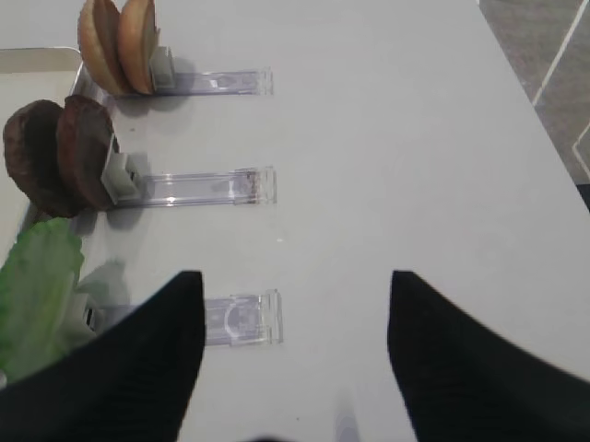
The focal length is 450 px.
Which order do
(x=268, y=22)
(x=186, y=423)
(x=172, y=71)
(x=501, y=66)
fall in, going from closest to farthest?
(x=186, y=423), (x=172, y=71), (x=501, y=66), (x=268, y=22)

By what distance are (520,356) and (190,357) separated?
0.071m

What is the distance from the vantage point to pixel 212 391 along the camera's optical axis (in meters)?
0.301

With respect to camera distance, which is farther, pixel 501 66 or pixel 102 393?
pixel 501 66

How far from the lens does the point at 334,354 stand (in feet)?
1.042

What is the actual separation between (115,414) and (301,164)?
1.217 ft

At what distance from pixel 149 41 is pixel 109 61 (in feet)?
0.143

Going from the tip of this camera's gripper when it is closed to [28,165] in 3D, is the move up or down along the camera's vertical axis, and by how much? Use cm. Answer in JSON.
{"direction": "up", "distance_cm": 5.5}

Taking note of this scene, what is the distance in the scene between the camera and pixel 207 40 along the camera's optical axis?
1.792 ft

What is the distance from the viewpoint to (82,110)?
33.7cm

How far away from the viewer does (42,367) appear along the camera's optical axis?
0.270m

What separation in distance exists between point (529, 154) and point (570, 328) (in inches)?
6.96

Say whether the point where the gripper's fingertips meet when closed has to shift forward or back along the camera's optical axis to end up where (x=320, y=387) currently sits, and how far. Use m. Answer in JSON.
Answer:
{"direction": "forward", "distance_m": 0.182}

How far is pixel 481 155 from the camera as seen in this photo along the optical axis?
0.437 metres

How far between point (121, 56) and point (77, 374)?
15.99 inches

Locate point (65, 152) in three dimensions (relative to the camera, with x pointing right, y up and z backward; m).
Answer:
(-0.164, 0.039, -0.322)

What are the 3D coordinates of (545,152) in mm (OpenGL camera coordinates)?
(240, 53, -440)

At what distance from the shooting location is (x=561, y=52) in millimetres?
1769

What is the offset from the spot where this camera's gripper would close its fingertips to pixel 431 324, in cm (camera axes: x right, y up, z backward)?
(2.8, 0.1, 3.1)

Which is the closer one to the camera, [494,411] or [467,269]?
[494,411]

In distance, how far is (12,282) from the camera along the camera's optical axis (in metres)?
0.244

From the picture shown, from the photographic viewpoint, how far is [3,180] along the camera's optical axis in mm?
409

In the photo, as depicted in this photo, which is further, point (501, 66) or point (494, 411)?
point (501, 66)

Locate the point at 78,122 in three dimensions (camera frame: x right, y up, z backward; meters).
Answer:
(-0.159, 0.062, -0.330)

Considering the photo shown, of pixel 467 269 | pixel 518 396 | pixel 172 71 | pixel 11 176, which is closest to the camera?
pixel 518 396

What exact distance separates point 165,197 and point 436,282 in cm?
24.1

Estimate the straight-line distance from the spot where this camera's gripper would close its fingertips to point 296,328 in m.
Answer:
0.216
